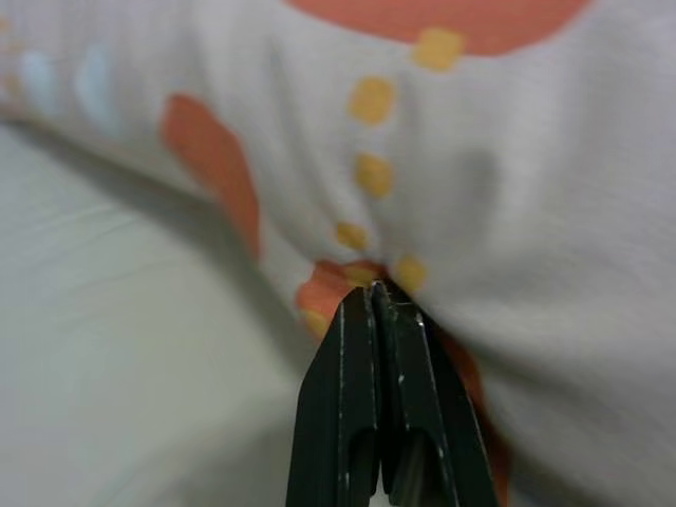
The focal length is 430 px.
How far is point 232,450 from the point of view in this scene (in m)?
0.231

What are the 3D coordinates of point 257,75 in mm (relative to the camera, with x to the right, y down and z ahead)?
(-20, -42, 101)

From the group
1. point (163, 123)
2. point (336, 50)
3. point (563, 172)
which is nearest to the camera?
point (563, 172)

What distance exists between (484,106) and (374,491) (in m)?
0.063

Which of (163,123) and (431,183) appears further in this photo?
(163,123)

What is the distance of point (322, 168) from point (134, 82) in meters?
0.111

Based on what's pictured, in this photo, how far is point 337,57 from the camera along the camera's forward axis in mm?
86

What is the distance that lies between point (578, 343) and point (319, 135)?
60mm

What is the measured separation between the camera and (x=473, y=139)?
0.069 m

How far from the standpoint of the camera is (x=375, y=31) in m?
0.082

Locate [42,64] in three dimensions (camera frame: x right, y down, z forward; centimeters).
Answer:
(-15.2, -9.7, 22.0)

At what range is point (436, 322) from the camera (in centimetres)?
8.1

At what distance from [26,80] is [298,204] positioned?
212 mm

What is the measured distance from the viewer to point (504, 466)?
0.080 metres

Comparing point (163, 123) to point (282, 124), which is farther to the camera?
point (163, 123)

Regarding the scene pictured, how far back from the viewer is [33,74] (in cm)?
22.5

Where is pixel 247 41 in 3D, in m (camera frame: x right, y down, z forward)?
(-0.023, -0.051, 0.103)

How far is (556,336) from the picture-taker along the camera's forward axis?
65mm

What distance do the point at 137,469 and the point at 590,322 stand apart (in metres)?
0.246

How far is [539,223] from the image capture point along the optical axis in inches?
2.56

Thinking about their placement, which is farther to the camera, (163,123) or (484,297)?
(163,123)

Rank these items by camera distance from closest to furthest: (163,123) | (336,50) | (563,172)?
(563,172), (336,50), (163,123)
